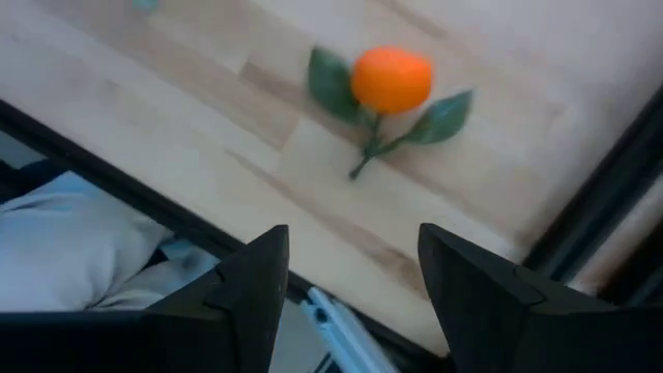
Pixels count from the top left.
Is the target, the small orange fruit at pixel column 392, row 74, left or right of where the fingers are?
Right
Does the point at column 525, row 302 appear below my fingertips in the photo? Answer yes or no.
Yes
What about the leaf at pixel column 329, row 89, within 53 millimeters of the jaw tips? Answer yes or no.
No
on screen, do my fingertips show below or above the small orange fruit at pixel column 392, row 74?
Below
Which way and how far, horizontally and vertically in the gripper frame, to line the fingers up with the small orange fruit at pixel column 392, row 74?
Right by 2.1 centimeters / up by 4.8 centimeters
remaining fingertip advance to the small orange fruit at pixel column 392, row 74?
8.1 centimeters
